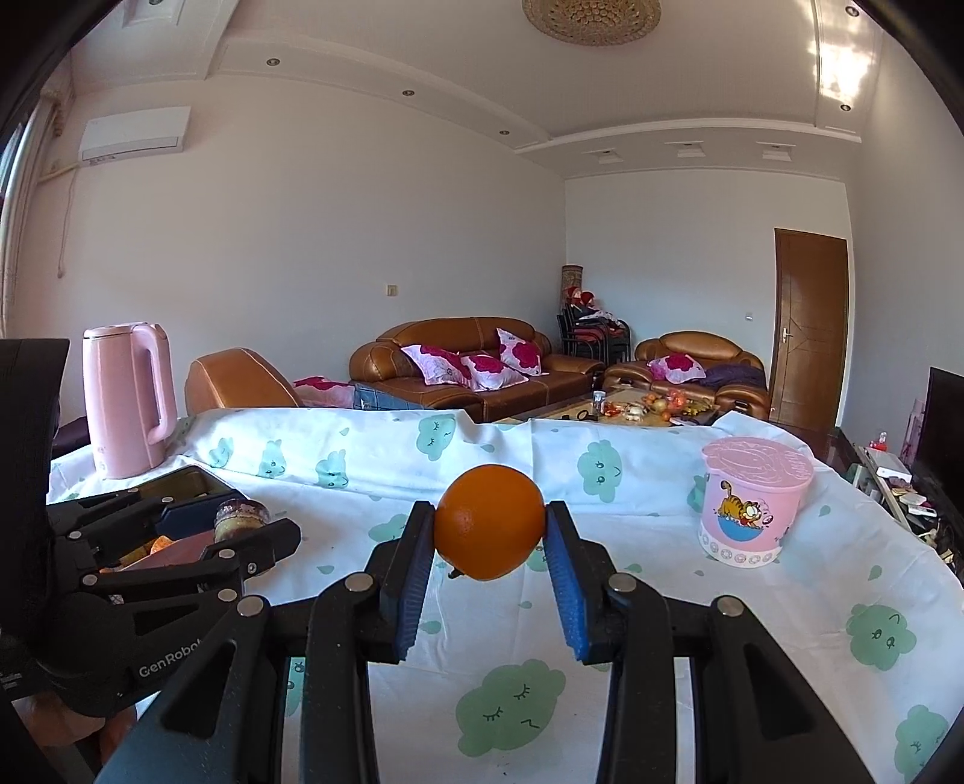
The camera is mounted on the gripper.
Out of the orange @ <490, 515> and the pink bucket, the one further from the camera is the pink bucket.
The orange @ <490, 515> is roughly 0.032 m across.
